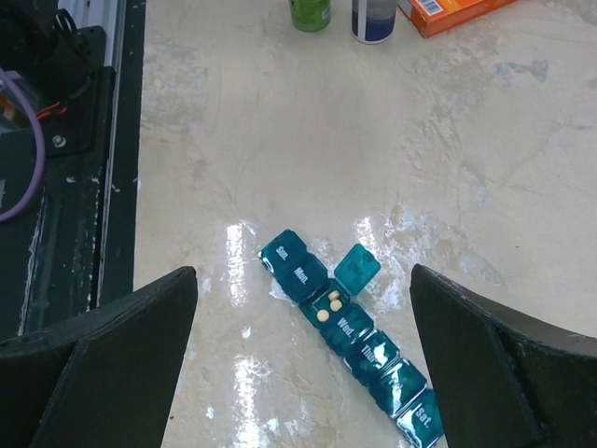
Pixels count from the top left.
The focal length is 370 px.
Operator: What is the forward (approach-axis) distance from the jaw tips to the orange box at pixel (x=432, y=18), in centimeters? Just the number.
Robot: 36.5
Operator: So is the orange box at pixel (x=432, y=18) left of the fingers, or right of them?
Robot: right
